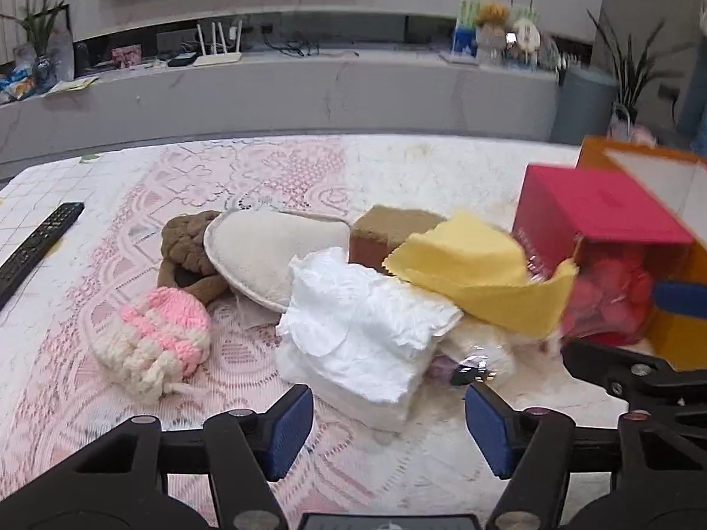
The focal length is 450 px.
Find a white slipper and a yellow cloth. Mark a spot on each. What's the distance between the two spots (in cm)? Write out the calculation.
White slipper: at (275, 253), depth ~ 34.5 cm
Yellow cloth: at (478, 270), depth ~ 29.1 cm
Offset in the image plane ~ 15.0 cm
Depth offset = 34.5 - 29.1 = 5.4 cm
Straight-line distance = sqrt(offset in the image plane**2 + depth offset**2) = sqrt(15.0**2 + 5.4**2) = 15.9 cm
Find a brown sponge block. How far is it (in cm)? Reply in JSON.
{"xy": [388, 238], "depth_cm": 31.3}
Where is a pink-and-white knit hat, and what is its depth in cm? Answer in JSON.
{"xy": [153, 333], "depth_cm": 29.1}
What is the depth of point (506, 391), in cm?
31.4
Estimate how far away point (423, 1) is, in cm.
163.2
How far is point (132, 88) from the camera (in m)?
1.464
